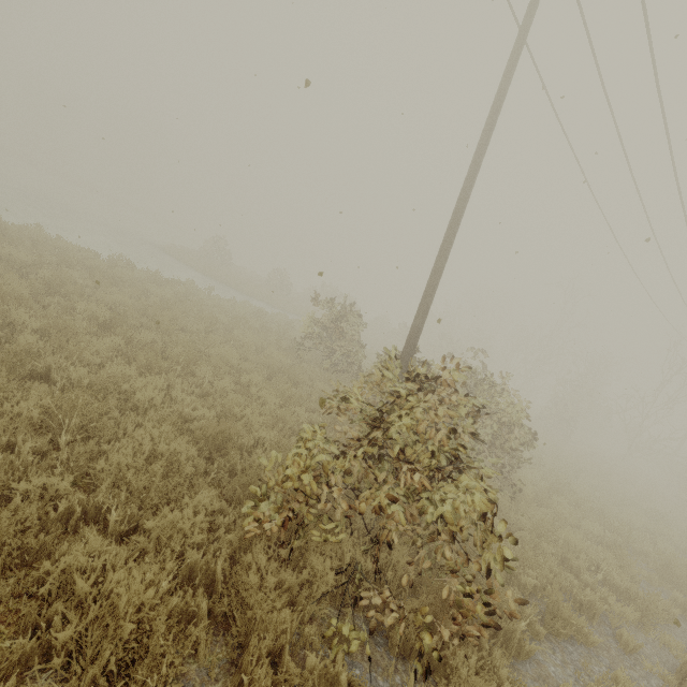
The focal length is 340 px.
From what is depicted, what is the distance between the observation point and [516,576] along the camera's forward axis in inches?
221

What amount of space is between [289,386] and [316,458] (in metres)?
4.47

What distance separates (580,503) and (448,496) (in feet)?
32.8

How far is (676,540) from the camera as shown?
1087cm

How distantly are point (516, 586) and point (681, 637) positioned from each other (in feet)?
13.1

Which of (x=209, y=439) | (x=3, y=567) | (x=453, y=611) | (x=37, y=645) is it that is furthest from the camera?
(x=209, y=439)

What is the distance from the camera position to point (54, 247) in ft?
38.8

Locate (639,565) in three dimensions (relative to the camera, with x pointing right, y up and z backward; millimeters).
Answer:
(7634, -5722, -8867)

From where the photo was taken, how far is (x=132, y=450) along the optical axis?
13.9 feet

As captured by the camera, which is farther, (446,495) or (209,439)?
(209,439)

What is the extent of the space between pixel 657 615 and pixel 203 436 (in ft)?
27.6

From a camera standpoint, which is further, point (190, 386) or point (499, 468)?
point (499, 468)

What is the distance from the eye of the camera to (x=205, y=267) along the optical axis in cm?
2448

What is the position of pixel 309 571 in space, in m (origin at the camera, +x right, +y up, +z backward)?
(-0.37, -2.50, -3.76)

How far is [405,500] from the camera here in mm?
3375

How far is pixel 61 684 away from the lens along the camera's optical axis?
7.16 feet

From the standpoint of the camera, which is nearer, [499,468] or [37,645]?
[37,645]

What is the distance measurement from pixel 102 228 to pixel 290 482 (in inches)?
1072

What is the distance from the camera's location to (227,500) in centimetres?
473

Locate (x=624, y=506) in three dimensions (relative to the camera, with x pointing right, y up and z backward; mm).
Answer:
(10655, -6173, -13039)

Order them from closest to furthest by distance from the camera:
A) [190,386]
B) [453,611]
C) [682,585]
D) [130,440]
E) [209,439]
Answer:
[453,611], [130,440], [209,439], [190,386], [682,585]

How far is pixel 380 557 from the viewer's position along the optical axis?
4.27m

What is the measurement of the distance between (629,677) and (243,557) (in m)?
5.50
